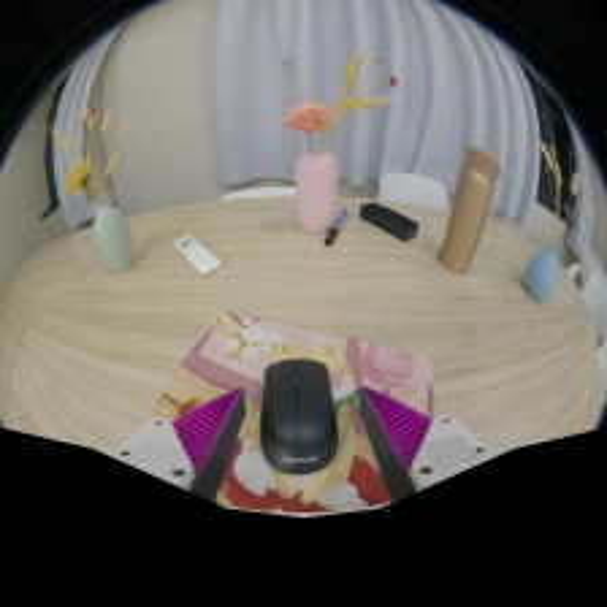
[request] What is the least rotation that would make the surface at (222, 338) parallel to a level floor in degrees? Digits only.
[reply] 2
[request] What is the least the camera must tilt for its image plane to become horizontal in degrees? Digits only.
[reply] 45
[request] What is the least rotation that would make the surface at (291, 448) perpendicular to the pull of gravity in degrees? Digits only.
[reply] 29
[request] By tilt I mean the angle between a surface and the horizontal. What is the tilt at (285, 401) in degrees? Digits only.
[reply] 19
